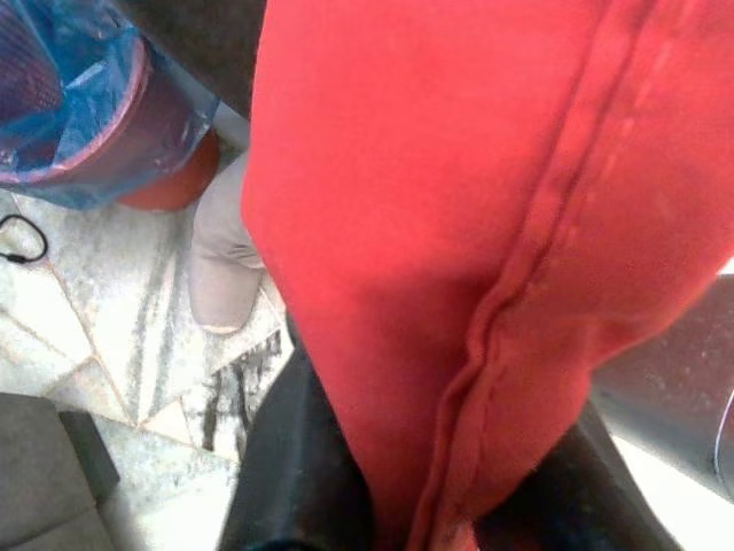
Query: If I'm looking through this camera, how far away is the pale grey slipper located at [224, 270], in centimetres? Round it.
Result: 63 centimetres
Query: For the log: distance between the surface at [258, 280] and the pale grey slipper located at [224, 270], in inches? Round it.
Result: 2 inches
